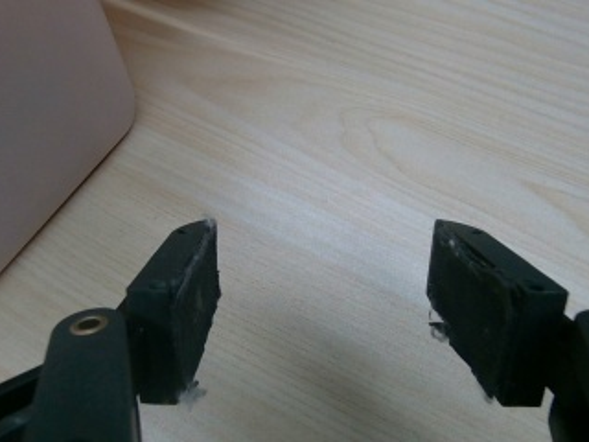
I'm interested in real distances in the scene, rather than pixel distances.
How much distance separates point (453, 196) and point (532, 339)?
0.10 metres

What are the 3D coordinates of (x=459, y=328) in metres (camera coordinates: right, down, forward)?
(0.035, 0.023, 0.086)

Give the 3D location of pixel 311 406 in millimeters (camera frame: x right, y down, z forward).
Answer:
(5, 58, 125)

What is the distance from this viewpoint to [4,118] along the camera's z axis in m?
0.11

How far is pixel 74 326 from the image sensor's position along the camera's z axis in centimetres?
6.4

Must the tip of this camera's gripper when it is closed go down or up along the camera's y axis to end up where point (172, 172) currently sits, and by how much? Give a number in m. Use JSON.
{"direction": "up", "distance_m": 0.026}

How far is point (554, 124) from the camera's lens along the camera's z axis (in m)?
0.18

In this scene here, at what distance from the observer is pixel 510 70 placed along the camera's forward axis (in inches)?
7.72

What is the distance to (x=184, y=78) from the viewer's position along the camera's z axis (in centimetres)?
18.6

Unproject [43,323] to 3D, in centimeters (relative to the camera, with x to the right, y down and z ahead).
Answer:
(-8.5, 3.5, 13.3)

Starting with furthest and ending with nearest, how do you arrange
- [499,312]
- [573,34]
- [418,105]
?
[573,34] → [418,105] → [499,312]

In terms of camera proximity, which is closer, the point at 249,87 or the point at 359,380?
the point at 359,380

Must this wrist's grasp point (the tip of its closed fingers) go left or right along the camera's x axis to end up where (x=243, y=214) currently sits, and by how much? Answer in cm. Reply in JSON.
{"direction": "left", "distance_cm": 2.7}

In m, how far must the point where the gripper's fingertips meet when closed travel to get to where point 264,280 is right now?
0.04

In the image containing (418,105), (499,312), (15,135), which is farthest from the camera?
(418,105)

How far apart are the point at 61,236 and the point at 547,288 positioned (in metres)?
0.15

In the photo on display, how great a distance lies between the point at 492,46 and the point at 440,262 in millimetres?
163

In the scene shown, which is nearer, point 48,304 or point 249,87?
point 48,304

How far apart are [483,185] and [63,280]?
16.5 centimetres

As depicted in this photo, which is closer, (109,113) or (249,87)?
(109,113)

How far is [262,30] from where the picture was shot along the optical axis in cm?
20.3

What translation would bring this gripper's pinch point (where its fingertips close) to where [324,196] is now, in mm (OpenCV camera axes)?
(5, -16, 47)

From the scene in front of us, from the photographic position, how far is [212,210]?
0.507ft

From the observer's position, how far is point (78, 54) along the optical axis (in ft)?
0.42

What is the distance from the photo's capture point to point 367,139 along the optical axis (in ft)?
0.57

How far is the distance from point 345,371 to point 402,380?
0.02 m

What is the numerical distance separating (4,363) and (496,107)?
0.716ft
